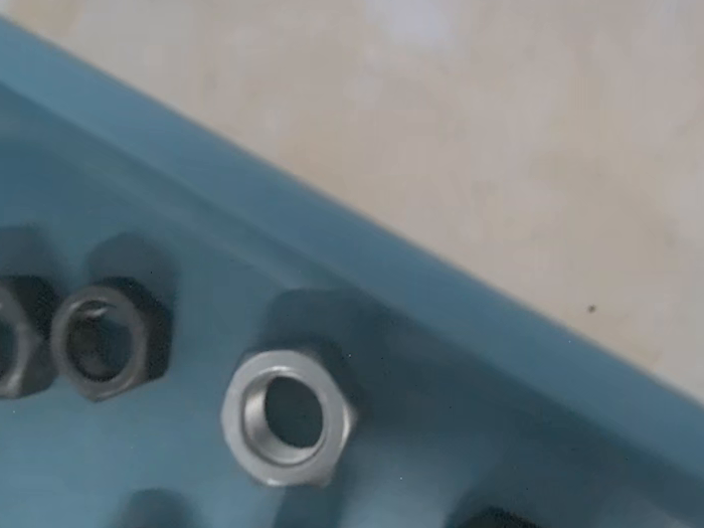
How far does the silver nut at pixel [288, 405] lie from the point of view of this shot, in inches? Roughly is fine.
5 inches.

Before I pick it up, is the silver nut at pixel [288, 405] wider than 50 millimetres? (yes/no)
No.

